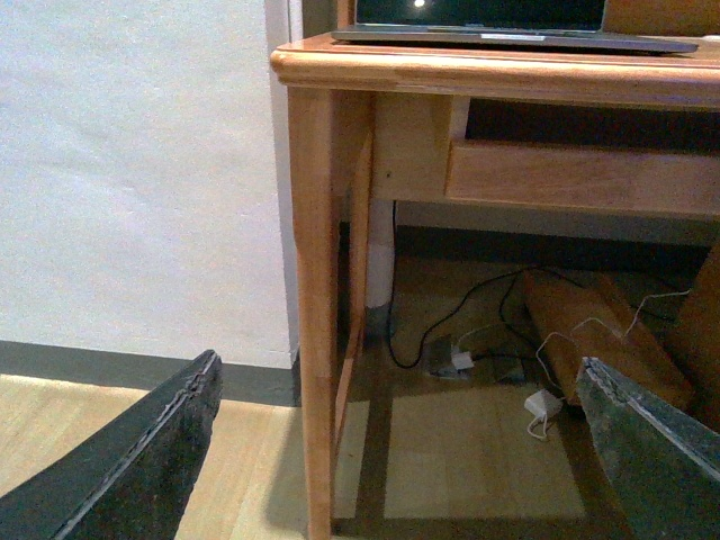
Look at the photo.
Along the gripper's forward direction, how far do the fingertips have left to the square desk leg at <331, 120>?
Options: 105 inches | 25 inches | 51 inches | 12 inches
12 inches
